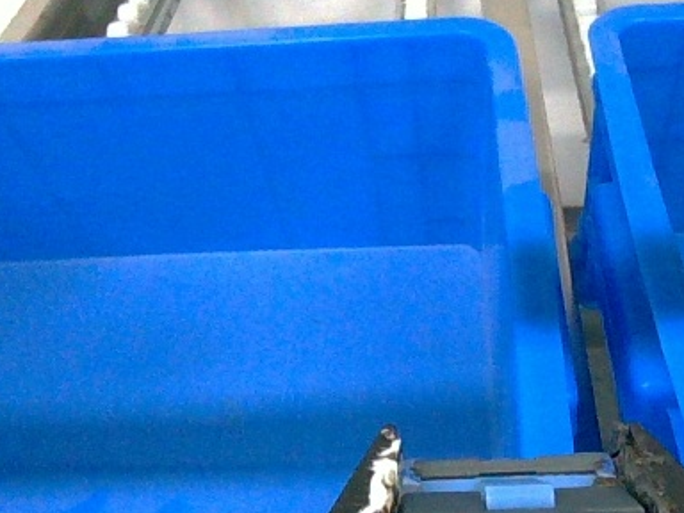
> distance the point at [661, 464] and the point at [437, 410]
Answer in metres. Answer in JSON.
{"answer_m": 0.32}
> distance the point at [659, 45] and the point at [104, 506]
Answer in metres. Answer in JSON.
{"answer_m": 0.37}
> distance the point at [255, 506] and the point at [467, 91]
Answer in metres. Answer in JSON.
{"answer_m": 0.24}
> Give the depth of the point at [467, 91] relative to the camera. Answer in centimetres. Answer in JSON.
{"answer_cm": 37}
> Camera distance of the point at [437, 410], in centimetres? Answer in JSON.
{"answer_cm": 39}
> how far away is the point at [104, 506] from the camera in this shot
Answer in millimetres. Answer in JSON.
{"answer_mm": 388}
